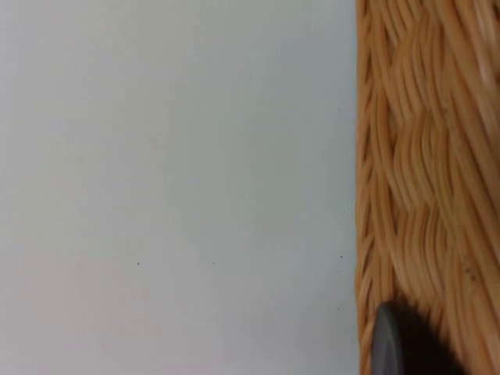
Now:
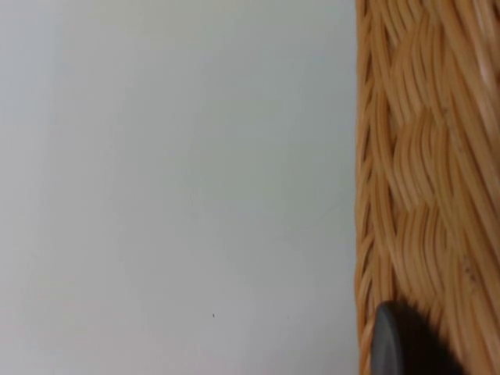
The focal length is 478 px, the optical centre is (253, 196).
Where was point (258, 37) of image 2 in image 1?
out of view
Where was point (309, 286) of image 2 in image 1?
[234, 236]
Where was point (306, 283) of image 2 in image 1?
[231, 233]
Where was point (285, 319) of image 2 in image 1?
[211, 268]
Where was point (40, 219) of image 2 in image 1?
out of view
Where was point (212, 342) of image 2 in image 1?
[139, 293]
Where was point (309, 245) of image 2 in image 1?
[233, 197]
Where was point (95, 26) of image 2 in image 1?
out of view
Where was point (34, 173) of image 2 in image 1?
out of view
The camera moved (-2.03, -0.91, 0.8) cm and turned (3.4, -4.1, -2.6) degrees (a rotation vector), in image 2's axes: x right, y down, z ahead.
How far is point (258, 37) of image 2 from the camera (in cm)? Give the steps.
In image 1: out of view, so can't triangulate
Depth by eye ~ 23.0 cm
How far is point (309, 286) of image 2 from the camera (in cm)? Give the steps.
In image 1: (234, 236)
Lens distortion: small
With the camera's turn undone = (234, 236) rotated by (-3.4, 4.1, 2.6) degrees = (266, 265)
Parallax in x = 266 - 309 = -43 px
Pixels from centre = 266 - 253 = 13 px
Depth = (focal length * move right - pixels from centre * move ahead) / parallax = (478 * (-2.03) - 13 * 0.8) / (-43) = (-970.34 - 10.4) / (-43) = -980.74 / (-43) = 22.8 cm
